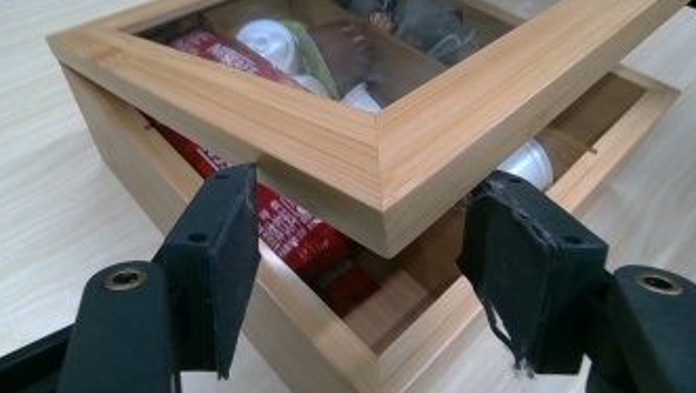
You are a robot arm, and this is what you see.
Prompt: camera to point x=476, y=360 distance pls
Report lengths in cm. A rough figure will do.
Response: ~22 centimeters

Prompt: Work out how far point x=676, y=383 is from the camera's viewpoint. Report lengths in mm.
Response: ~47 millimeters

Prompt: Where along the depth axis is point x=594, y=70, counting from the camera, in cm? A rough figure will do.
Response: ~12 centimeters

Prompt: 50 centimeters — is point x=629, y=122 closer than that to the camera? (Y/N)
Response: Y

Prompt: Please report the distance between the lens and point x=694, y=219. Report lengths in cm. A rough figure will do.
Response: ~28 centimeters

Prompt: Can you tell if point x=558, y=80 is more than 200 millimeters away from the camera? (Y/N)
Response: N

